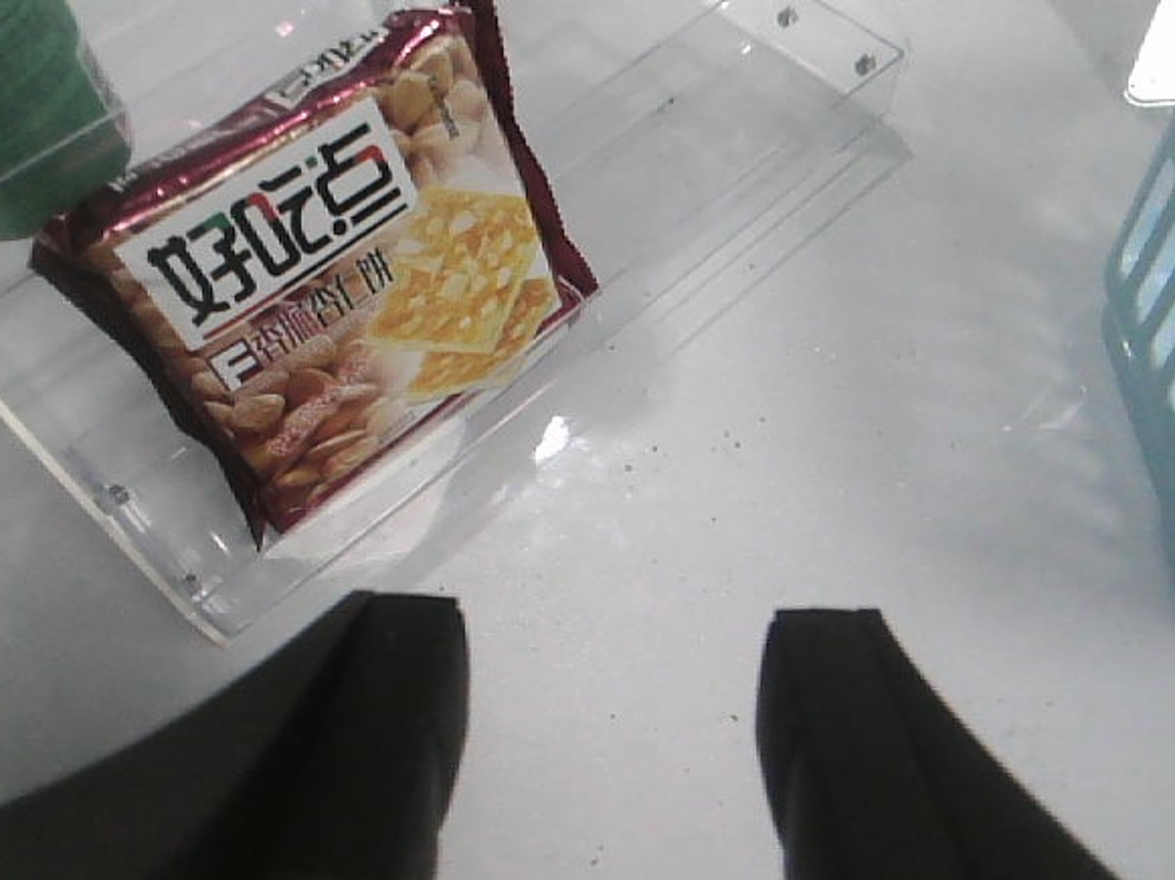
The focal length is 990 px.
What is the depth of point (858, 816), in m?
0.081
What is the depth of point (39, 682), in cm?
32.2
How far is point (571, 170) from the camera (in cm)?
43.0
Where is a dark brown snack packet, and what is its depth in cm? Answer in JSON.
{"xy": [344, 261], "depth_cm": 29.0}
